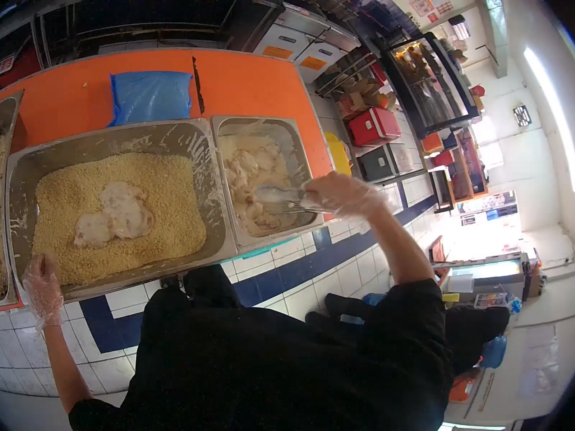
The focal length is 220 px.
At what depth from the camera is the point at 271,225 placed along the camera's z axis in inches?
23.68

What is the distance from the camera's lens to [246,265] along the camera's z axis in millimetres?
1348

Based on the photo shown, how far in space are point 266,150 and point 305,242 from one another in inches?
43.06

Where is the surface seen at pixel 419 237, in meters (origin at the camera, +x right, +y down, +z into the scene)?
(1.688, 0.273, 2.455)

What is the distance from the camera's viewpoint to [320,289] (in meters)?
1.624

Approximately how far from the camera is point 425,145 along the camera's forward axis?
1411 millimetres

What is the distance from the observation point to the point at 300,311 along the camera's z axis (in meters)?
1.457

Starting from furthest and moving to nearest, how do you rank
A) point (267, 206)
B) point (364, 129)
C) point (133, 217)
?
point (364, 129) → point (267, 206) → point (133, 217)

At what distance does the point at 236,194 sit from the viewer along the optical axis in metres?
0.540

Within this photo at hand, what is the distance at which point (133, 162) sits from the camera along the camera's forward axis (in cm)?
42.5

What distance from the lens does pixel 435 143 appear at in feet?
4.480

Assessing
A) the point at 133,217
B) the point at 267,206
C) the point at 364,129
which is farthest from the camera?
the point at 364,129

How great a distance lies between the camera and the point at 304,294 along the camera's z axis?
5.080ft

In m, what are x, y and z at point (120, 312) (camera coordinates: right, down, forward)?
(-0.836, 0.500, 0.808)

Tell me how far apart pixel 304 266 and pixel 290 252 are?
18.0 centimetres

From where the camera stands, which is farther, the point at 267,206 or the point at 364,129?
the point at 364,129

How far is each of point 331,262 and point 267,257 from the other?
0.594 metres

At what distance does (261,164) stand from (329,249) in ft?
4.268

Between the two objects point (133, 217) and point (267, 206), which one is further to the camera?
point (267, 206)

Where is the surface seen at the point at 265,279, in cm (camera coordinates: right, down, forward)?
(-14.0, 42.5, 142.7)

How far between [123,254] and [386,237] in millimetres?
531

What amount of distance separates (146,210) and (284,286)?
3.974 ft
